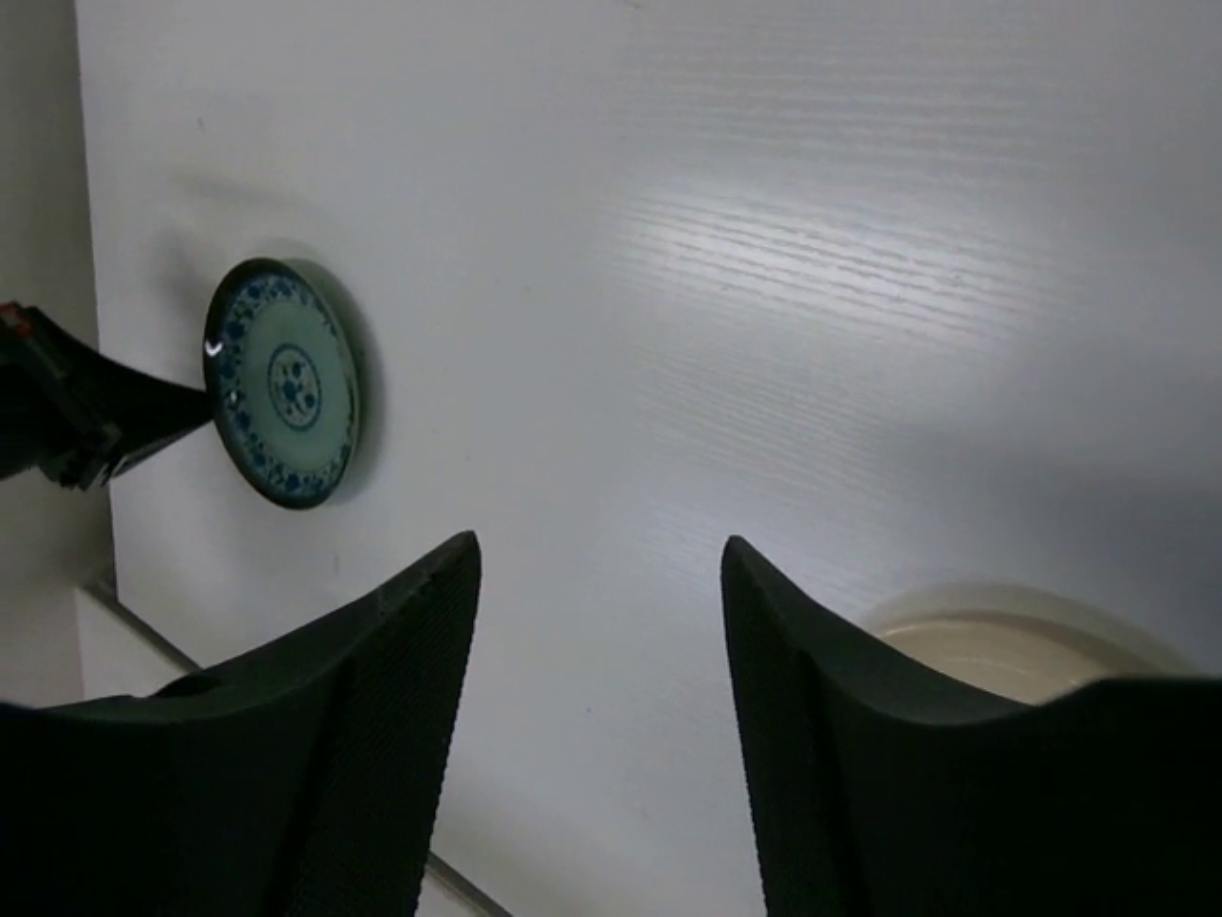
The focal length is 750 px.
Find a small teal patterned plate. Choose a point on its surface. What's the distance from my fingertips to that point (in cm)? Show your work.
Where the fingertips would meet: pixel (598, 549), depth: about 14.9 cm
Small teal patterned plate: pixel (277, 354), depth: about 45.6 cm
Forward = object depth - fingertip depth = 45.6 - 14.9 = 30.7 cm
Right of the fingertips: about -20.8 cm
Down from the fingertips: about -7.9 cm
Total distance = sqrt(forward^2 + right^2 + down^2) = sqrt(30.7^2 + (-20.8)^2 + (-7.9)^2) = 37.9 cm
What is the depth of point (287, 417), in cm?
46.3
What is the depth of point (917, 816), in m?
0.054
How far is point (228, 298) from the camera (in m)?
0.459
